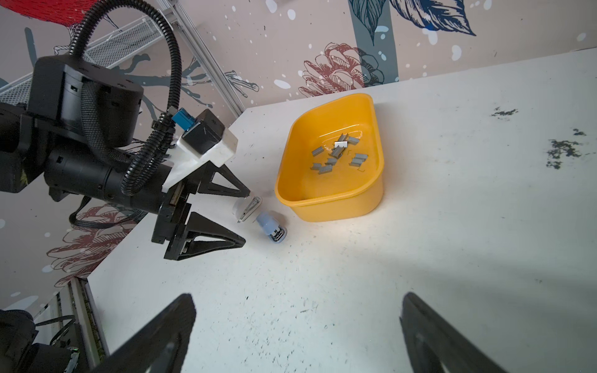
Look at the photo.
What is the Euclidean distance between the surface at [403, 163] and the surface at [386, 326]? 22.1 cm.
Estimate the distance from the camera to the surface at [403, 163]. 33.5 cm.
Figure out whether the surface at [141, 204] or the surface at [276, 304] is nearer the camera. The surface at [141, 204].
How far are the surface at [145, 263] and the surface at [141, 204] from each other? 33.1 cm.
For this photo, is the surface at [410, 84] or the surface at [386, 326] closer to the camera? The surface at [386, 326].
